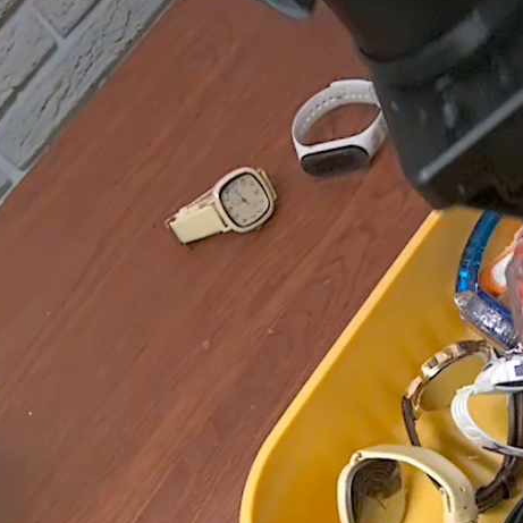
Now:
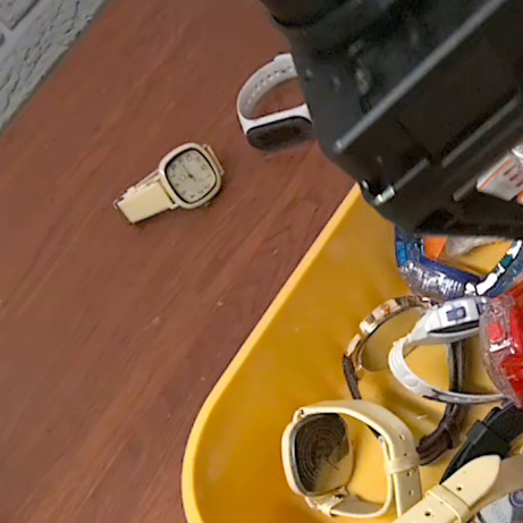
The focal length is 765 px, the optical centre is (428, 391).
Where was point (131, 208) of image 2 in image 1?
[182, 228]
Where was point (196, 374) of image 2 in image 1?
[246, 403]
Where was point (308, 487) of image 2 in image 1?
out of view
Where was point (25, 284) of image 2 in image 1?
[75, 297]
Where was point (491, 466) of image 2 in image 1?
out of view
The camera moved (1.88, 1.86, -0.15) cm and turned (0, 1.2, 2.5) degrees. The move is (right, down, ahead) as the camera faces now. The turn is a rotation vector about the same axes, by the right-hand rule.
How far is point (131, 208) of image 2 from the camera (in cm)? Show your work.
In image 1: (182, 228)
Lens distortion: small, but non-square pixels can throw off triangulation
Depth by eye ≈ 49.2 cm
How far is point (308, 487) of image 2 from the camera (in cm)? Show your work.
In image 1: out of view, so can't triangulate
Depth by eye ≈ 32.9 cm
